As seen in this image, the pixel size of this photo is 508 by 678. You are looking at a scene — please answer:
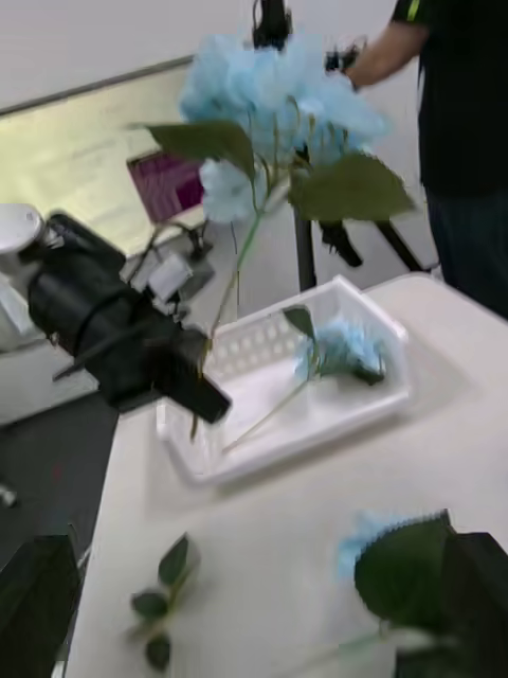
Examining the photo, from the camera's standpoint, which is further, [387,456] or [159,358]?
[387,456]

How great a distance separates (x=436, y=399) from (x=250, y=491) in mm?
299

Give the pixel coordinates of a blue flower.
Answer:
(277,104)

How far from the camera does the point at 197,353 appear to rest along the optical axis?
35.9 centimetres

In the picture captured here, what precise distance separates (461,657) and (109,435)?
2.069 m

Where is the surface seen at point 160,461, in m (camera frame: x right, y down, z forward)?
(-0.148, 0.203, 0.698)

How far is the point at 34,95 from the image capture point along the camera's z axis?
1.525m

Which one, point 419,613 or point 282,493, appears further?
point 282,493

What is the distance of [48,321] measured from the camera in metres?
0.364

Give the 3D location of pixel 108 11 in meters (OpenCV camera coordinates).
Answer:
(-0.511, -1.201, 1.500)

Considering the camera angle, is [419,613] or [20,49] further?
[20,49]

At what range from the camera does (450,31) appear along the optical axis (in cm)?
81.6

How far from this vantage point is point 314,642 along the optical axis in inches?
15.70

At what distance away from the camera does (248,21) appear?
65.17 inches

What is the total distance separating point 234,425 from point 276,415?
0.243 ft

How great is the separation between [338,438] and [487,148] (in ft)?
2.411

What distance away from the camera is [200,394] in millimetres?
339

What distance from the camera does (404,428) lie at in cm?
57.9
